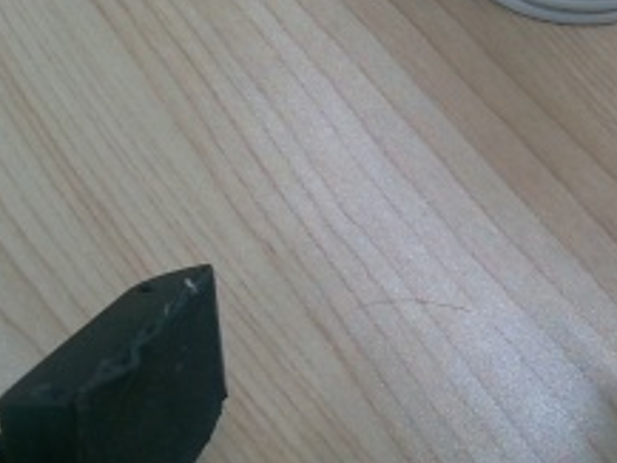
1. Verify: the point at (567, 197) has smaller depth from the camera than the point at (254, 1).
yes
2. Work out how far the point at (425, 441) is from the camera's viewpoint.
around 117 millimetres
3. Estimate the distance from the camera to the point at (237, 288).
around 137 millimetres
